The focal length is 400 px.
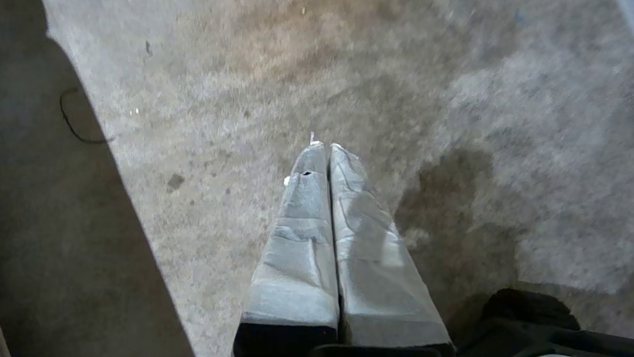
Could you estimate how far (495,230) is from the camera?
0.60m

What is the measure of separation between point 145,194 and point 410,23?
0.45 meters

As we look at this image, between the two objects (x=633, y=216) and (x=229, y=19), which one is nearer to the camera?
(x=229, y=19)

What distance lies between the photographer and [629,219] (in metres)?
0.62

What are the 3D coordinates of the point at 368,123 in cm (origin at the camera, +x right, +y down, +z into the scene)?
(7.2, -7.9, 57.6)

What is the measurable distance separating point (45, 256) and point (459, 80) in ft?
2.12

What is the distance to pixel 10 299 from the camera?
533 mm

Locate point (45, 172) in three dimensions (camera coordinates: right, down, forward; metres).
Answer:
(-0.386, -0.008, 0.533)

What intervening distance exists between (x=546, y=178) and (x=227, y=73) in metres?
0.49

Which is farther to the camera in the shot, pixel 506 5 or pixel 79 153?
pixel 506 5

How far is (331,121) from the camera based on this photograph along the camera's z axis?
571 mm

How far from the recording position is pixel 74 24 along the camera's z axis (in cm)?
53.2

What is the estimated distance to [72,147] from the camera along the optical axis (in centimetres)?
53.6

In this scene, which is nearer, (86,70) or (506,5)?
(86,70)

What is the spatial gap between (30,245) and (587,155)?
2.685ft

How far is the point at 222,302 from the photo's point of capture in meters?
0.56

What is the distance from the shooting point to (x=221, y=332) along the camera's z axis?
1.856ft

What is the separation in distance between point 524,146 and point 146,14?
1.892 ft

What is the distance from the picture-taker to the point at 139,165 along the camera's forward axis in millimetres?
546

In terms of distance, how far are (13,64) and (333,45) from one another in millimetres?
453

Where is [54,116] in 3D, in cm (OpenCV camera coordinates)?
(-37.3, -8.8, 53.2)
